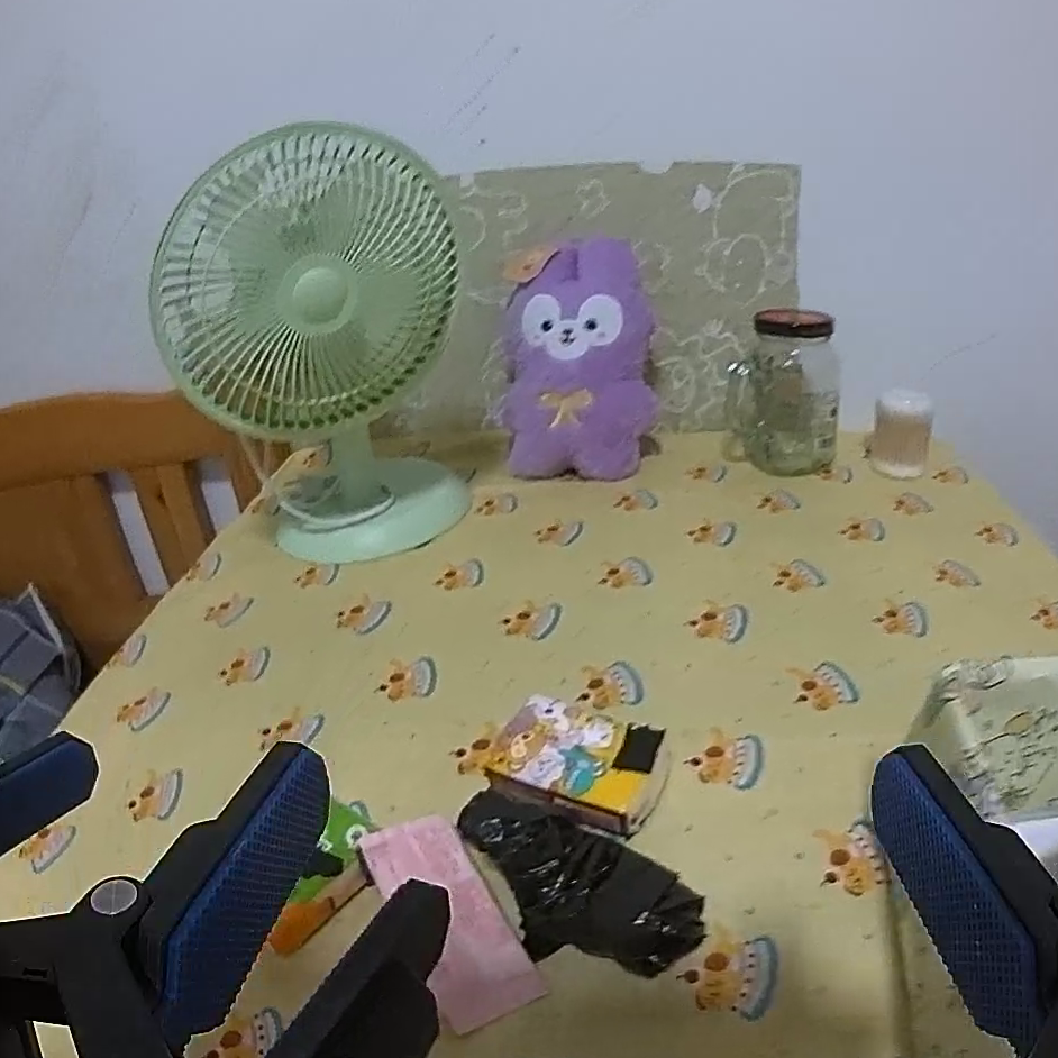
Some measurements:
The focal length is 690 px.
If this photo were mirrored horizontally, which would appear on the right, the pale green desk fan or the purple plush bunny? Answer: the pale green desk fan
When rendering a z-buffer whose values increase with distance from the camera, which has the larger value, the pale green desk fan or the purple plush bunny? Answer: the purple plush bunny
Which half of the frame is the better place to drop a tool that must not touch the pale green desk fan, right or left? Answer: right
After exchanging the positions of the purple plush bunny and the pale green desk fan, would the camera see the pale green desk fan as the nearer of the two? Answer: no
